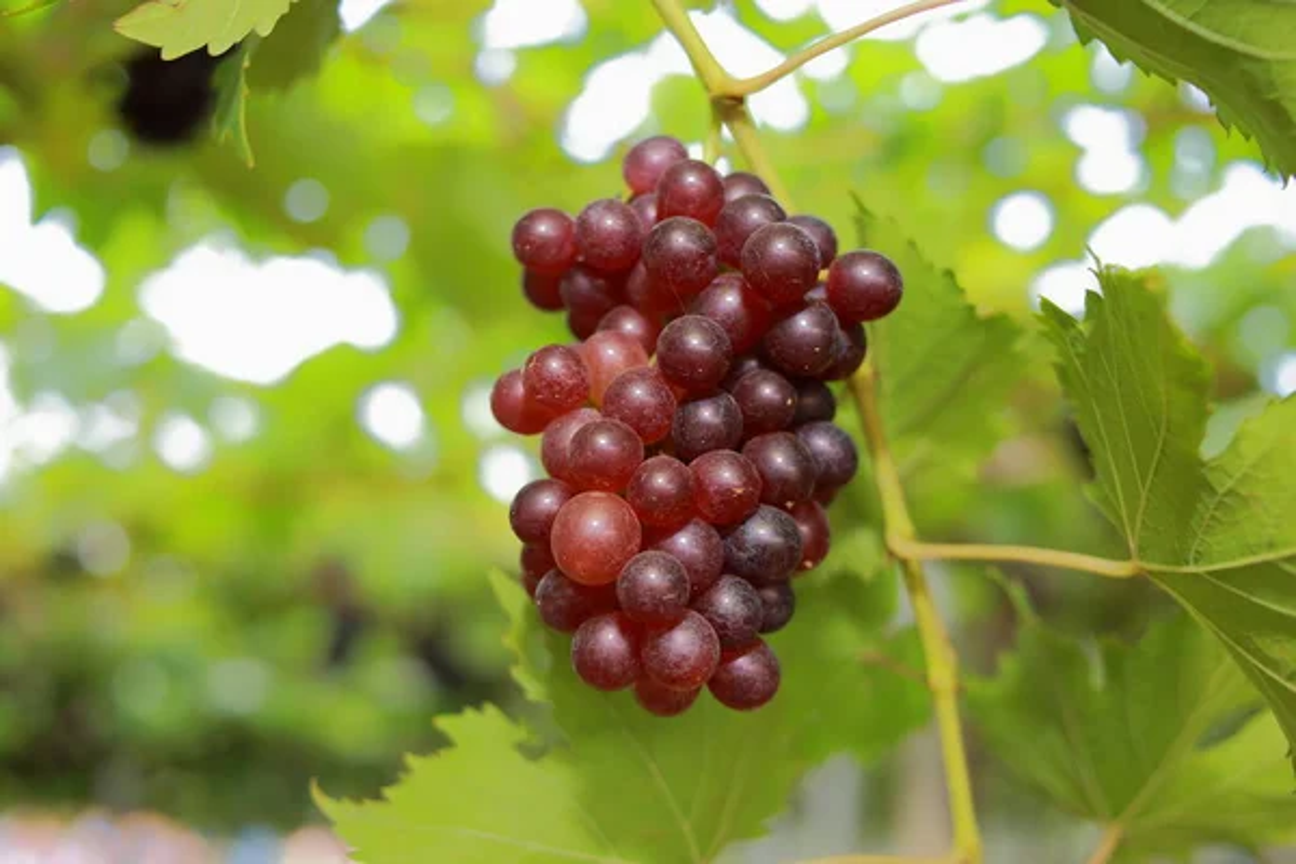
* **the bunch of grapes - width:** 0.077 m
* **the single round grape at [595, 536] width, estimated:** 0.019 m
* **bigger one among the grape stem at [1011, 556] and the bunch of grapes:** the bunch of grapes
